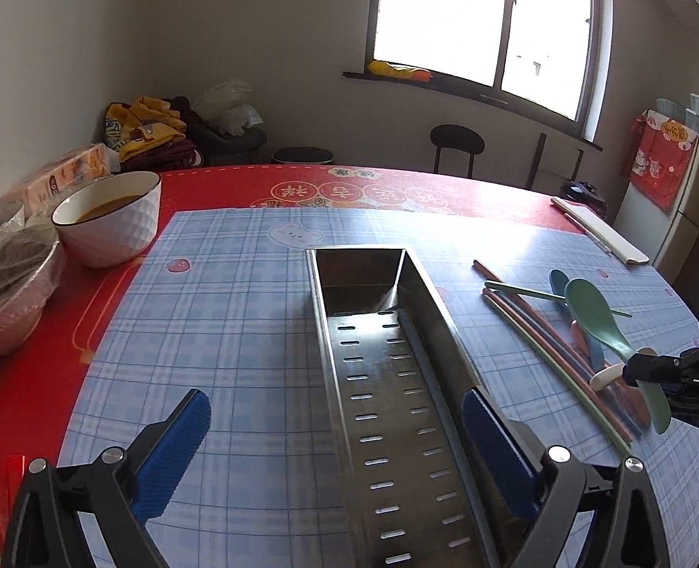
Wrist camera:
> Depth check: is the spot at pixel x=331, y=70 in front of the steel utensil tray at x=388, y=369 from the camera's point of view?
No.
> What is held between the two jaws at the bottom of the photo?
Nothing is held between them.
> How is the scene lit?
Daylight from a bright, overexposed window; dim room
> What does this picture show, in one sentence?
An open gripper faces a slotted metal utensil tray on a blue checked cloth over a red table, with chopsticks and spoons to the right and bowls to the left.
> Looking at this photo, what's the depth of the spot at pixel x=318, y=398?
~19.8 centimetres.
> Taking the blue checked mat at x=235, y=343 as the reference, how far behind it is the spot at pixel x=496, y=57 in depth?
~90.1 centimetres.
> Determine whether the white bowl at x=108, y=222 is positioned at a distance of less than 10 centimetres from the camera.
No.
